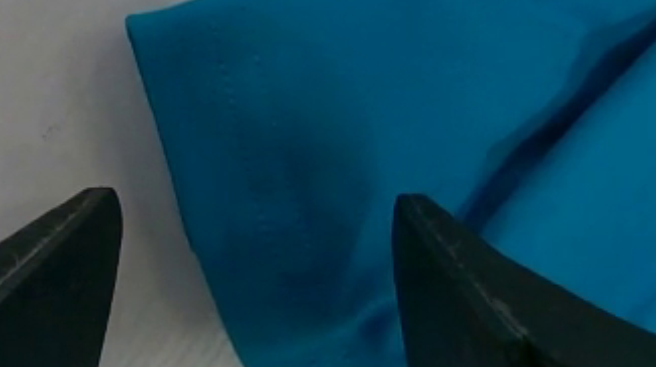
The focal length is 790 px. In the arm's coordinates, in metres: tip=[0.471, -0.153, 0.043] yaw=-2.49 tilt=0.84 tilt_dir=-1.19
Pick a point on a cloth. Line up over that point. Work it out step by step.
Cloth: pixel (313, 206)
Going straight down, the gripper lands at: (241, 199)
Offset right in the image ≈ 0.015 m
Offset up in the image ≈ -0.002 m
Image right, in the arm's axes = (cos(yaw), sin(yaw)) = (cos(-2.49), sin(-2.49)) = (-0.795, -0.606)
Image up, in the arm's axes = (-sin(yaw), cos(yaw)) = (0.606, -0.795)
Move = offset right × image right + offset up × image up = 0.015 × (-0.795, -0.606) + (-0.002) × (0.606, -0.795) = (-0.013, -0.007) m
New position = tip + move = (0.471, -0.153) + (-0.013, -0.007) = (0.458, -0.160) m
Distance to move = √((-0.013)² + (-0.007)²) = 0.015 m
Lined up to begin with (within 0.02 m)? 0.015 < 0.02, so yes
